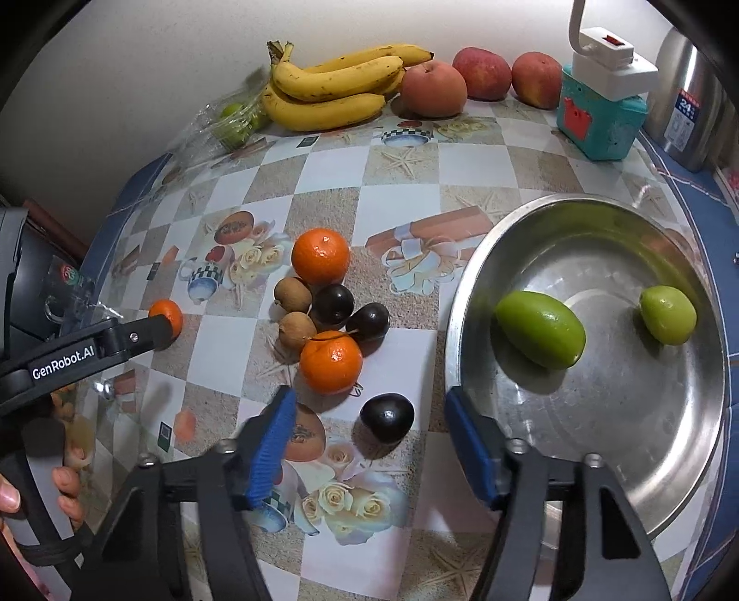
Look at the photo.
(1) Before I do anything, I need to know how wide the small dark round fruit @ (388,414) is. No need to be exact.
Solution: ~3 cm
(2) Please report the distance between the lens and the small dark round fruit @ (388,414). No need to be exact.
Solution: ~14 cm
